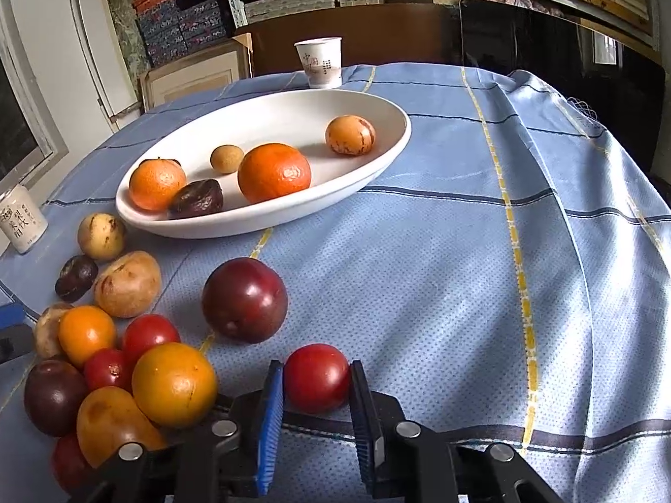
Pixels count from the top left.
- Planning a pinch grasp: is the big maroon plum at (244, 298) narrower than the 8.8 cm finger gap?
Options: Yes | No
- Yes
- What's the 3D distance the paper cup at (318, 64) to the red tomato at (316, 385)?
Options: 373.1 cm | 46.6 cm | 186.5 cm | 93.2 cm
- 46.6 cm
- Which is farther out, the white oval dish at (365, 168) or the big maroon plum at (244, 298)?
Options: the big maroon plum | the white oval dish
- the white oval dish
